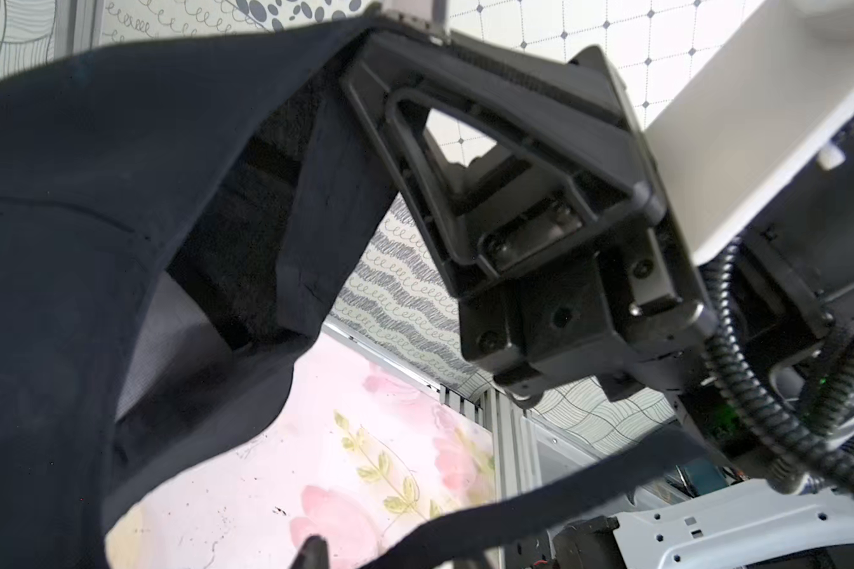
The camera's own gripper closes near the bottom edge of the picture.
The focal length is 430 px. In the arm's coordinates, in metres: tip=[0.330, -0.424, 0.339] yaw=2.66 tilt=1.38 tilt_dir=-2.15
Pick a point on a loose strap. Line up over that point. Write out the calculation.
Loose strap: at (514, 506)
Going straight down, the gripper lands at: (391, 559)
Offset right in the image: about 0.016 m
Offset up in the image: about 0.004 m
Image right, in the arm's axes = (cos(yaw), sin(yaw)) = (cos(2.66), sin(2.66)) = (-0.886, 0.463)
Image up, in the arm's axes = (-sin(yaw), cos(yaw)) = (-0.463, -0.886)
Move = offset right * image right + offset up * image up = 0.016 * (-0.886, 0.463) + 0.004 * (-0.463, -0.886) = (-0.016, 0.004) m
Goal = tip + move = (0.330, -0.424) + (-0.016, 0.004) = (0.314, -0.420) m
Distance to move = sqrt((-0.016)^2 + 0.004^2) = 0.016 m
Lined up to begin with (within 0.02 m)? 0.016 < 0.02, so yes
